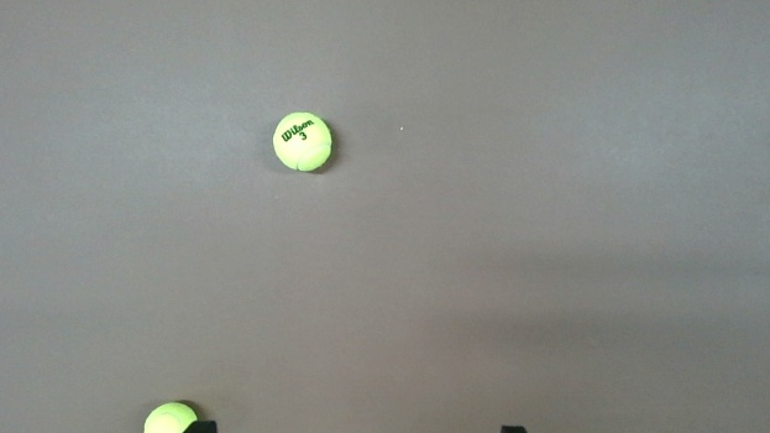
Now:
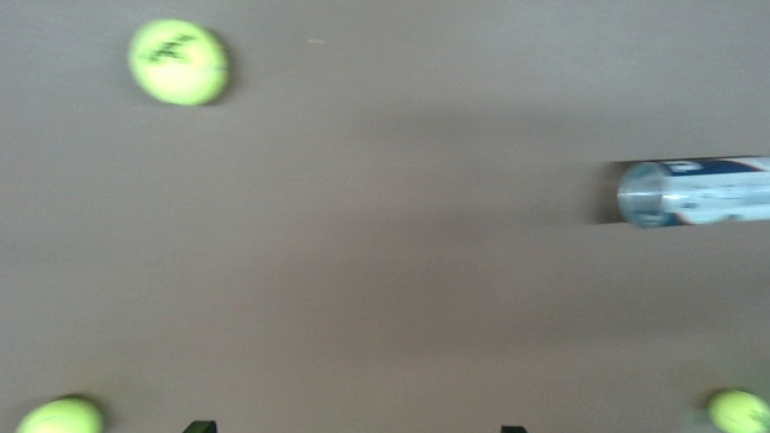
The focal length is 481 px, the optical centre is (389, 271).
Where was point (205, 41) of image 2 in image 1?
[320, 125]
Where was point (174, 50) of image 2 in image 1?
[299, 131]
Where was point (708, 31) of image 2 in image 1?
[737, 120]
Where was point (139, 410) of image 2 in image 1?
[231, 423]
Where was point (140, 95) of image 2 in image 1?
[270, 165]
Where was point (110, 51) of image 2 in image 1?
[255, 135]
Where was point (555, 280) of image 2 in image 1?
[608, 337]
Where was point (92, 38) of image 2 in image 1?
[245, 127]
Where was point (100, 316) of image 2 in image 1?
[215, 335]
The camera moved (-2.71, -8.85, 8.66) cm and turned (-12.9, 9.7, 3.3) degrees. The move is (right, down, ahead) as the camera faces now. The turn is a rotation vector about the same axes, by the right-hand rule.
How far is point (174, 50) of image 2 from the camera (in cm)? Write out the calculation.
In image 1: (299, 131)
Lens distortion: small
Corrected for the turn = (299, 131) rotated by (12.9, -9.7, -3.3) degrees = (184, 0)
Parallax in y = 0 - 50 = -50 px
Pixels from centre = 0 - 271 = -271 px
Depth = (focal length * move down - pixels from centre * move ahead) / parallax = (481 * (-8.85) - (-271) * 8.66) / (-50) = (-4256.85 - (-2346.86)) / (-50) = -1909.99 / (-50) = 38.2 cm
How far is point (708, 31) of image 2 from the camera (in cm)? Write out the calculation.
In image 1: (737, 120)
Lens distortion: small
Corrected for the turn = (737, 120) rotated by (12.9, -9.7, -3.3) degrees = (641, -5)
Parallax in x = 641 - 708 = -67 px
Pixels from centre = 641 - 389 = 252 px
Depth = (focal length * move right - pixels from centre * move ahead) / parallax = (481 * (-2.71) - 252 * 8.66) / (-67) = (-1303.51 - 2182.32) / (-67) = -3485.83 / (-67) = 52.0 cm
